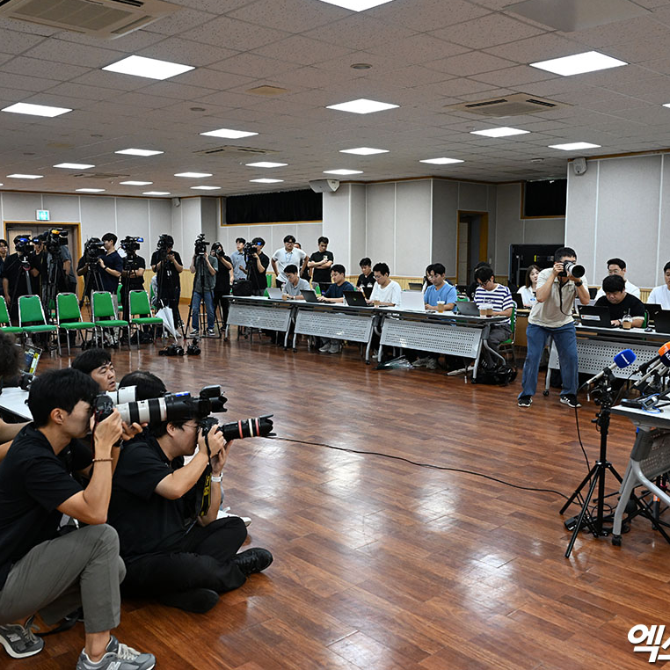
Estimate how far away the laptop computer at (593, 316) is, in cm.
673.8
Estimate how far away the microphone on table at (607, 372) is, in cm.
327.1
